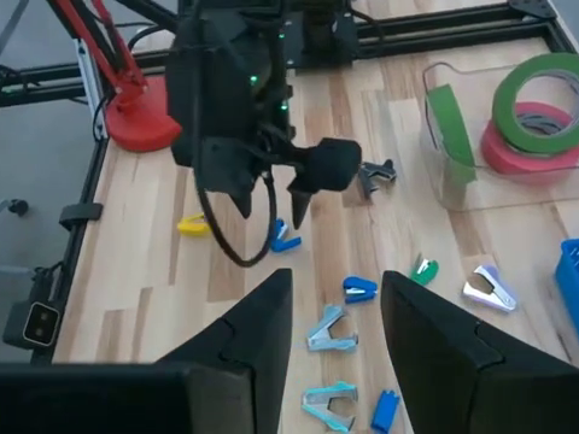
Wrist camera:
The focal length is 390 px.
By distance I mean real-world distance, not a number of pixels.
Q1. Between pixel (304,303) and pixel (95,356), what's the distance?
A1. 10 inches

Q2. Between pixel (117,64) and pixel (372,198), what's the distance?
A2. 16 inches

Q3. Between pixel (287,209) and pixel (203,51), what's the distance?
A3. 12 inches

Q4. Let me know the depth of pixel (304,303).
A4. 18 inches

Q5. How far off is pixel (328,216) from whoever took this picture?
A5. 20 inches

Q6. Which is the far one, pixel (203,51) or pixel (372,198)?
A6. Pixel (372,198)

